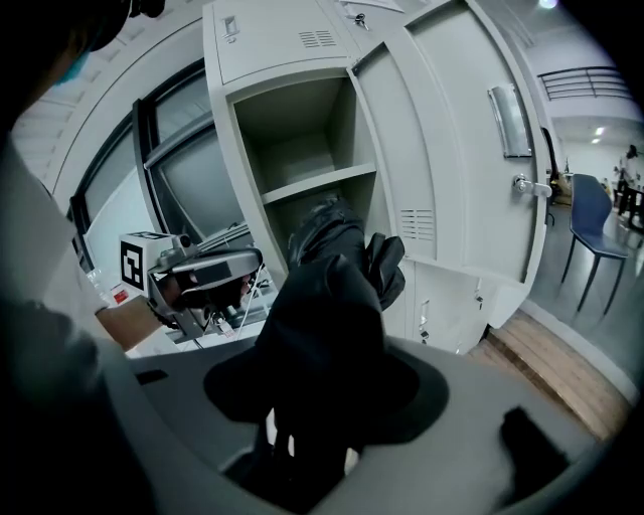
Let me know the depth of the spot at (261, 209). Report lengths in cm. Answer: 26.3cm
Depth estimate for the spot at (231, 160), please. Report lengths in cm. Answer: 21.6cm
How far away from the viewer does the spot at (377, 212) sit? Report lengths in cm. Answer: 38.9cm
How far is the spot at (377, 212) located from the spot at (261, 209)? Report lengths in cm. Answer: 29.3cm
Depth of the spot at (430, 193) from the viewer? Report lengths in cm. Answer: 21.1cm
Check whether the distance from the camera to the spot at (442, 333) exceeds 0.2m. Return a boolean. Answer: true
